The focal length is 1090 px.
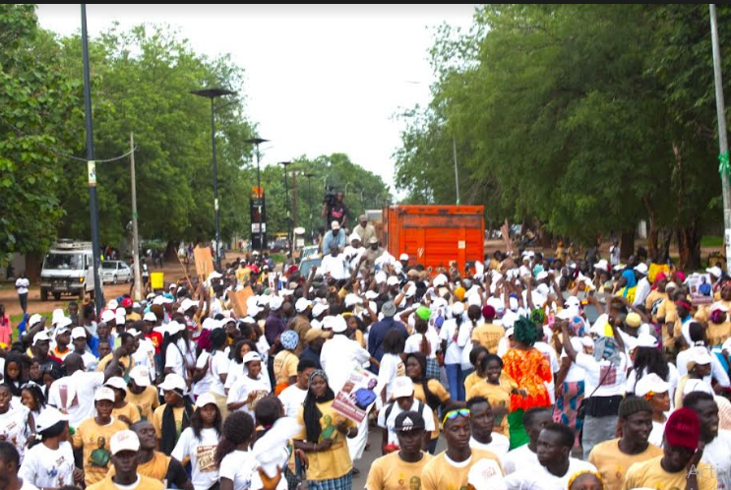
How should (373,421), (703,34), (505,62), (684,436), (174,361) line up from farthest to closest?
(505,62) → (703,34) → (373,421) → (174,361) → (684,436)

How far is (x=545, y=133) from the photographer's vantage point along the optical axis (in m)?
31.6

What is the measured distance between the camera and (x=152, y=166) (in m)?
51.9

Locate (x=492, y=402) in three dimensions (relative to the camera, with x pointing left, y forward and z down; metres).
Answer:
(-0.95, 8.16, 1.18)

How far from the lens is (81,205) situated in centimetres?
5103

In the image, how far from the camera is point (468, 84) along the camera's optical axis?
128 ft

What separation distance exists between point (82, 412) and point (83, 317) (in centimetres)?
568

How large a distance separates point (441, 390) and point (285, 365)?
5.70 ft

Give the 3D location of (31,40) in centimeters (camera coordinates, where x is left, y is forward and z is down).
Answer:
(710, 2328, -435)

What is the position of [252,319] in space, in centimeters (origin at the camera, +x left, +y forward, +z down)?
(140, 1357, 92)

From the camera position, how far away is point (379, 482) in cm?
602

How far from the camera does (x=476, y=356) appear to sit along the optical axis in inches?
366

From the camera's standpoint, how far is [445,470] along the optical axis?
5762 mm

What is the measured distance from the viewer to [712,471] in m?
5.48

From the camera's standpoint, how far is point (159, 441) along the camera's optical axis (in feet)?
27.3

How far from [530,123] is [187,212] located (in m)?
28.7

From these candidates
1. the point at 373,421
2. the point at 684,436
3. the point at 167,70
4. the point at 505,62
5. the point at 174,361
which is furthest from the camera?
the point at 167,70

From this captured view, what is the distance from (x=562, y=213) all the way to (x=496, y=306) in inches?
781

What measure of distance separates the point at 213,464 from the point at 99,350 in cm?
495

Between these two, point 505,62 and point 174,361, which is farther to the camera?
point 505,62

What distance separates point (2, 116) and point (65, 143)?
13.2 feet

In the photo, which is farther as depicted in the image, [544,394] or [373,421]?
[373,421]

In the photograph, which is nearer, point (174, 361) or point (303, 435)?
point (303, 435)
